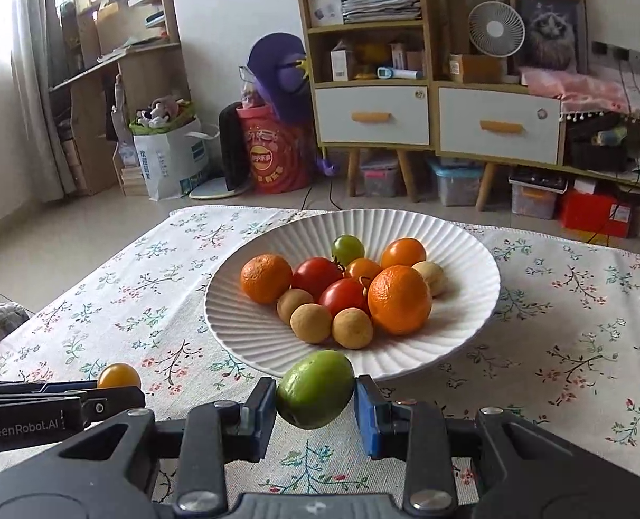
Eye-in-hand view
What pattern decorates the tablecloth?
Small floral sprigs
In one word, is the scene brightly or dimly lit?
Brightly
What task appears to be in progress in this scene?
The gripper appears to be picking up or placing a green fruit beside a plate of produce.
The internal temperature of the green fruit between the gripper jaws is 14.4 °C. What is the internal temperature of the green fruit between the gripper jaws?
The internal temperature of the green fruit is 14.4 °C.
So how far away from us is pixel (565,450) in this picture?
6.1 cm
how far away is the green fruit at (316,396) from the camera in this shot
12.7 cm
